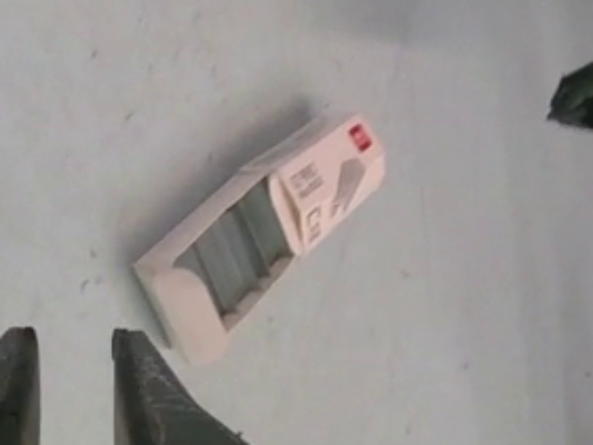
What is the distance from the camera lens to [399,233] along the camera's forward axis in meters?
0.37

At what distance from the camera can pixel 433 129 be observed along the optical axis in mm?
402

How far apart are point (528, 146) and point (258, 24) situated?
8.90 inches

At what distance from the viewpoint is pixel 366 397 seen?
1.110 feet

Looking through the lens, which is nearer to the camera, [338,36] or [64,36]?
[64,36]

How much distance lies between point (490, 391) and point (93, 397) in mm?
243

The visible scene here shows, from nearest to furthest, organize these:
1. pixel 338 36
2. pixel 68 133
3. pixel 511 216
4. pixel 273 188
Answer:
pixel 68 133
pixel 273 188
pixel 338 36
pixel 511 216

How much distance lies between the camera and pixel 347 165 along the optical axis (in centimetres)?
29.9

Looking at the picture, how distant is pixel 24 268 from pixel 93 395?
39mm

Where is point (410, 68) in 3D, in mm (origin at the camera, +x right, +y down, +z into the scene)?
(43, -62, 389)

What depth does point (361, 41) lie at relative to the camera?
0.36 meters

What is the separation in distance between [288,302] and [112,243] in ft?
0.27

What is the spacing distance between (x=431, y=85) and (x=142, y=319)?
0.673 ft

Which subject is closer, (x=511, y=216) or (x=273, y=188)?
(x=273, y=188)

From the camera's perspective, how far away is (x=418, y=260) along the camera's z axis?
0.38 meters

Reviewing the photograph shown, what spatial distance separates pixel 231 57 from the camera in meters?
0.29

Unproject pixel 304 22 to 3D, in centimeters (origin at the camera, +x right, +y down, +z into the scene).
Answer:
(0.1, -7.0, 32.5)

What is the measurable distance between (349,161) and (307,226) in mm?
32

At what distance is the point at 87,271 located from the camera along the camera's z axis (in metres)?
0.23

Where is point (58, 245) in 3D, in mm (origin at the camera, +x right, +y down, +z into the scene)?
(-59, 6, 220)

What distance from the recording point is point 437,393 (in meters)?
0.39

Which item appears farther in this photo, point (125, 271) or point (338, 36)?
point (338, 36)

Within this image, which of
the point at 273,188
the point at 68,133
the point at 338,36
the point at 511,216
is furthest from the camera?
the point at 511,216
